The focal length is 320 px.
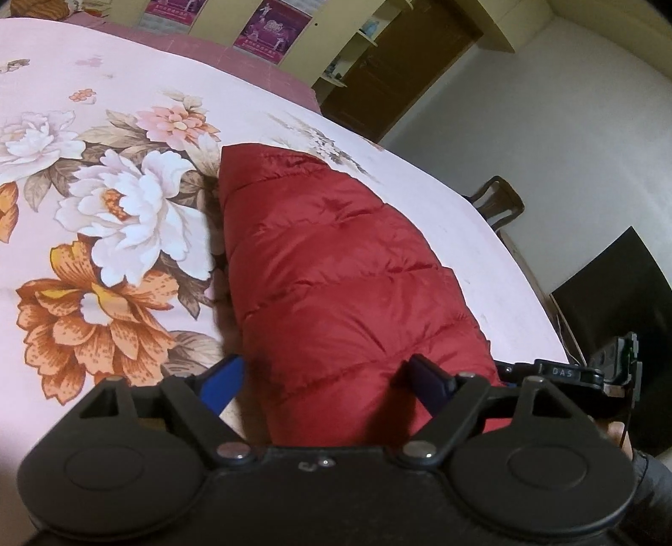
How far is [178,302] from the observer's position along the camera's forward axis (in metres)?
0.15

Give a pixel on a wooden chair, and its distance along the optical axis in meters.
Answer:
(500, 204), 1.946 meters

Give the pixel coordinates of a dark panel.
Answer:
(619,327)

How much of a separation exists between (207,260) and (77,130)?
6.29 inches

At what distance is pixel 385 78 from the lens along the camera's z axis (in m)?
2.42

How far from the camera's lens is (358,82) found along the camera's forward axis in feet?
7.93

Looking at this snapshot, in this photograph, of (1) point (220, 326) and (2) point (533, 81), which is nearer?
(1) point (220, 326)

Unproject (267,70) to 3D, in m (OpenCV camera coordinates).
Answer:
(-0.337, -1.046, 1.361)

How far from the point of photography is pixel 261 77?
4.052ft

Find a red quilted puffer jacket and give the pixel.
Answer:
[335, 268]

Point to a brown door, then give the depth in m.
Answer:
(390, 65), 2.316 m

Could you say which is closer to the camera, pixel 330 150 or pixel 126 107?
pixel 126 107

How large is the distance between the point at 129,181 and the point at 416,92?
3.06 m

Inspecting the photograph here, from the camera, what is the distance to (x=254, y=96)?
40.8 cm

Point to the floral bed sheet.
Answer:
(101, 200)

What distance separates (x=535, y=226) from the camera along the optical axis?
1733 mm

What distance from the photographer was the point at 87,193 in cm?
14.6

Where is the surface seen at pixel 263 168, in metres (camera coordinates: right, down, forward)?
(-0.045, -0.066, 0.188)

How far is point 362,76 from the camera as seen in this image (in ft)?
7.78

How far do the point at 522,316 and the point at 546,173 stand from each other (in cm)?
170.1

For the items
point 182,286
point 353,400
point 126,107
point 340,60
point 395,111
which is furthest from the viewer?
point 395,111

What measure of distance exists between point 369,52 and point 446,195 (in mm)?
2194
